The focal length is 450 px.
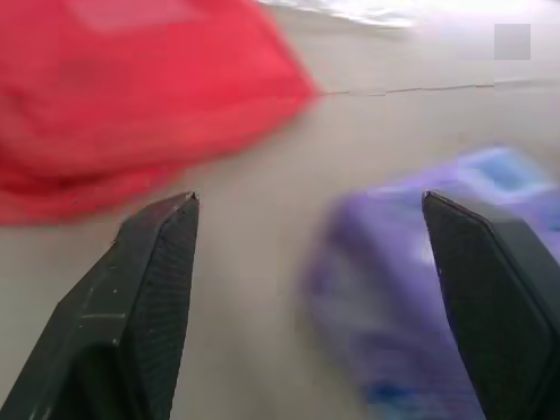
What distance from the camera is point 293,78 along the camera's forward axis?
25.7cm

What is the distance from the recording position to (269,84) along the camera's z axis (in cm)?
24.8

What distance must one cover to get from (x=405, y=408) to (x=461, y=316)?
6.9 cm

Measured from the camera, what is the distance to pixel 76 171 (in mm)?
185

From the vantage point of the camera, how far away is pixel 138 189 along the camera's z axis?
0.638 ft

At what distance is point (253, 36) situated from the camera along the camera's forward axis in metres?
0.273

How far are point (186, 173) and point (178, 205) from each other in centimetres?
14.7

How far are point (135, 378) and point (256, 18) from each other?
270mm

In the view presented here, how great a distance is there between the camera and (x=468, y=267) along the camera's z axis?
0.263ft

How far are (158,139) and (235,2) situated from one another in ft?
0.476

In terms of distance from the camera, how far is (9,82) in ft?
0.675

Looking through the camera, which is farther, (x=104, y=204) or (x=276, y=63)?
(x=276, y=63)

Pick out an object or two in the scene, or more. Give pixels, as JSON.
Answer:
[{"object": "pouch", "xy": [85, 63]}, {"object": "tissue pack", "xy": [384, 277]}]

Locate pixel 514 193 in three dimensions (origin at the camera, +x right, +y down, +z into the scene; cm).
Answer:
(9.3, -0.7, 17.7)

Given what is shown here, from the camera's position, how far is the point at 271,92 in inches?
9.60

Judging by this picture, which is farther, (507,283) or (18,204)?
(18,204)

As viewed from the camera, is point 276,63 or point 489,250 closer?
point 489,250

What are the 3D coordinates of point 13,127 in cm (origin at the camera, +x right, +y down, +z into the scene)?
(-11.8, -3.7, 19.3)
